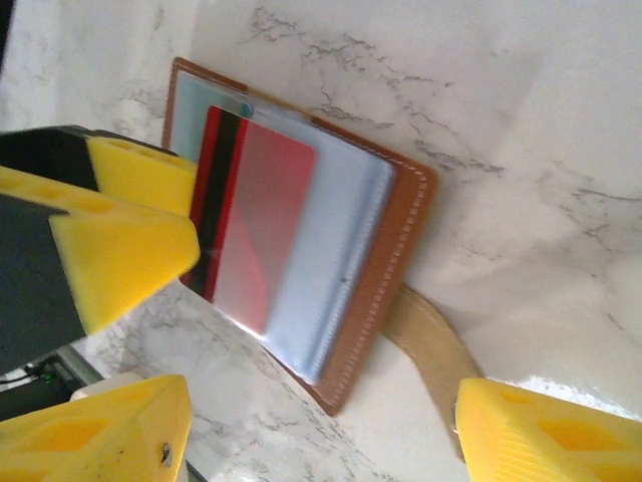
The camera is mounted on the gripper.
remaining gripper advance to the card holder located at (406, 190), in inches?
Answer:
approx. 2.0 in
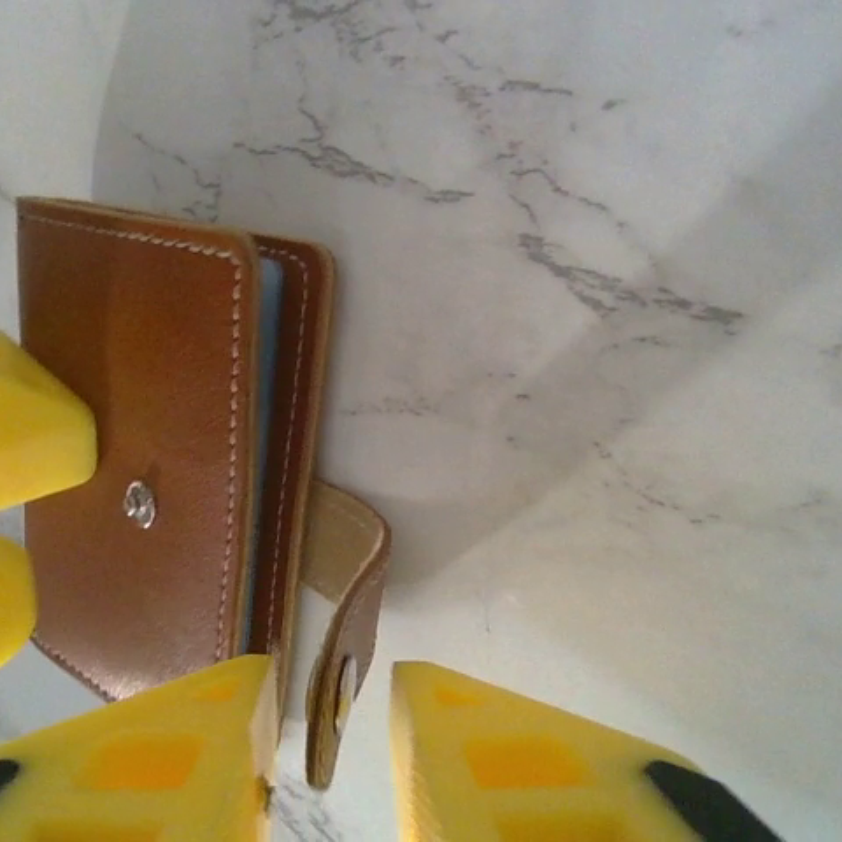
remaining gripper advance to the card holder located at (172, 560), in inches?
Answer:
approx. 1.4 in
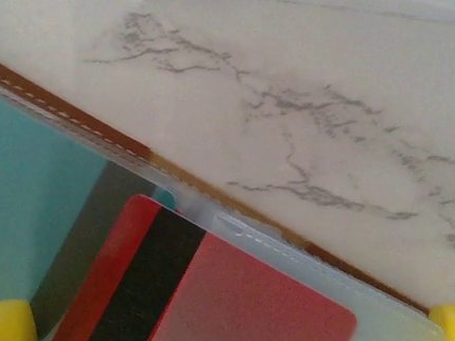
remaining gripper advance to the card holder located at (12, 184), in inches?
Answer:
approx. 0.5 in
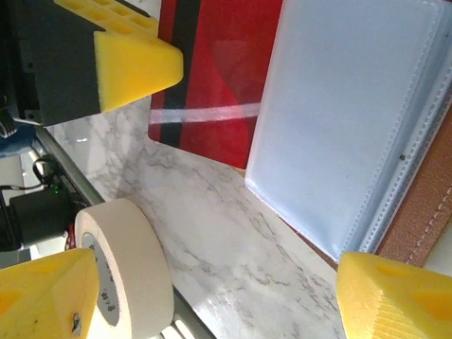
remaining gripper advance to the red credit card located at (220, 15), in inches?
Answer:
approx. 3.5 in
